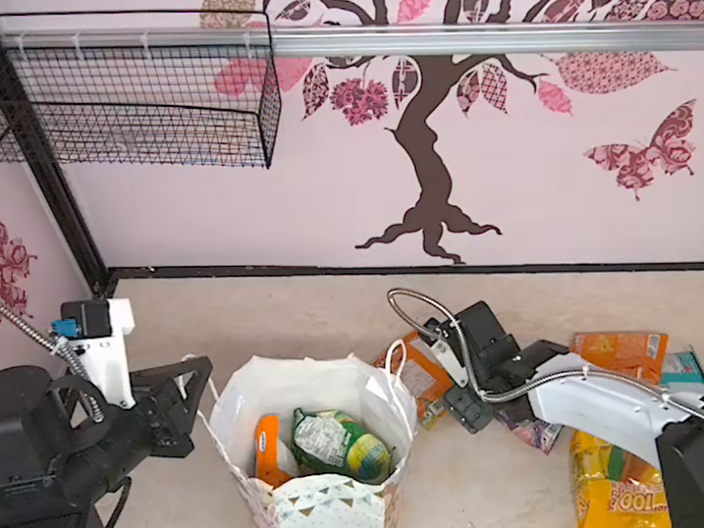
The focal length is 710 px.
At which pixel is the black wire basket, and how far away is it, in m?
(79, 98), 0.974 m
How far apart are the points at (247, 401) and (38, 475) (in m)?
0.325
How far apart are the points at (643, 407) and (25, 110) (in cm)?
90.2
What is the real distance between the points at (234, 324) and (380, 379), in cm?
45.6
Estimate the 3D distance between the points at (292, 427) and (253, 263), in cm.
47.6
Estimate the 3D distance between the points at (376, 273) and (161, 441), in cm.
67.8
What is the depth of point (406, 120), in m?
1.069
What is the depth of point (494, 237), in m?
1.237
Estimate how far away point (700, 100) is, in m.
1.054
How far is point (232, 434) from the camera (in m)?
0.779
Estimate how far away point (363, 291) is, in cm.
121.0
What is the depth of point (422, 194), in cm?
117.7
